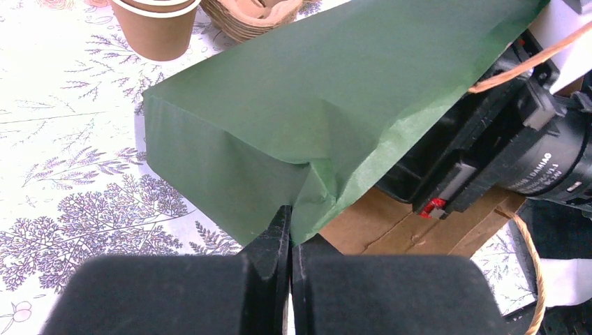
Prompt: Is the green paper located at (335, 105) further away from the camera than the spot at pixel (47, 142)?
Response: nope

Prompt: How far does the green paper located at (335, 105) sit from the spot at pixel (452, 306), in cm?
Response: Looks like 11.0 centimeters.

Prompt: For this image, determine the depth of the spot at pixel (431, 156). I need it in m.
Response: 0.167 meters from the camera.

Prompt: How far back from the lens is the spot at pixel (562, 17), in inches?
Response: Somewhere near 5.0 inches.

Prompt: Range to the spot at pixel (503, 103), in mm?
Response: Roughly 136 millimeters from the viewpoint.

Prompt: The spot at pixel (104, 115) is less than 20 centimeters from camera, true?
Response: nope

